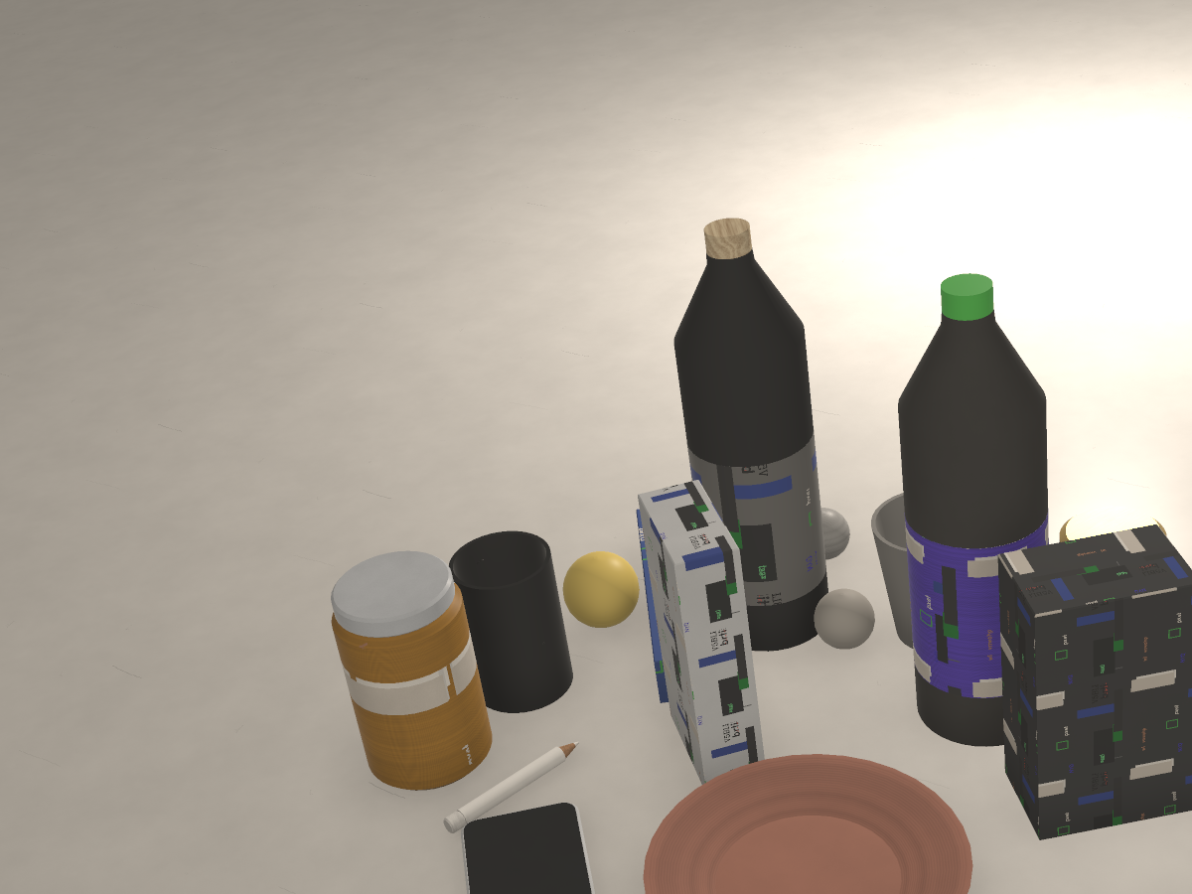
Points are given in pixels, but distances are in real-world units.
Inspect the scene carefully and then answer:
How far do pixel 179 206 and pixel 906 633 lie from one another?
129.9 centimetres

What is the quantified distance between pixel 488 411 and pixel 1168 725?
0.769 m

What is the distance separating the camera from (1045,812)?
1070mm

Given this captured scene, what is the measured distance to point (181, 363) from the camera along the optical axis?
183.6 centimetres

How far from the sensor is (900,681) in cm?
123.0

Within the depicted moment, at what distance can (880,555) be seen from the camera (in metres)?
1.232

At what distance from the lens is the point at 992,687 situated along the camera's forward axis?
1.136m

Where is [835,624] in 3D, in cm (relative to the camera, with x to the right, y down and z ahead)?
(16.7, 12.3, 124.5)

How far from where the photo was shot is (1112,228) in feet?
5.907

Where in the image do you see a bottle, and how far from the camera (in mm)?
(968, 506), 1070 mm

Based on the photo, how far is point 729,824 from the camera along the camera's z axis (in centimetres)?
111.9

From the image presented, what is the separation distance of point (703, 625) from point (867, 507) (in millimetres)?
369

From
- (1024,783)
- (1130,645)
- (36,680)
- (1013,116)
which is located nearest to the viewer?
(1130,645)

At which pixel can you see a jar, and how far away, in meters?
[410, 670], 1.145 meters

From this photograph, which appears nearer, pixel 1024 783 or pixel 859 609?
pixel 1024 783

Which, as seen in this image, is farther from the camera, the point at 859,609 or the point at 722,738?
the point at 859,609

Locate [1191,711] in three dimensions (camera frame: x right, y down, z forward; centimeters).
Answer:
(34.8, 15.5, 104.6)

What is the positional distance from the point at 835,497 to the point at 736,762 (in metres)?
0.351

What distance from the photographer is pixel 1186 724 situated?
1050mm
